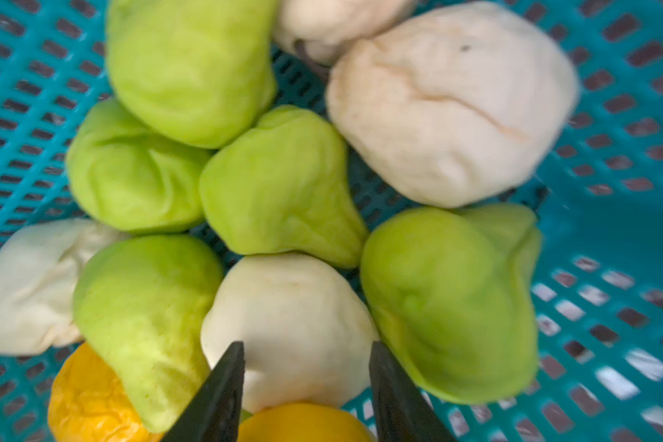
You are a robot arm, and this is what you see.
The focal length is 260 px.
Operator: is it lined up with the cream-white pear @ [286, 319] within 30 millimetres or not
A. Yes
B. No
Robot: A
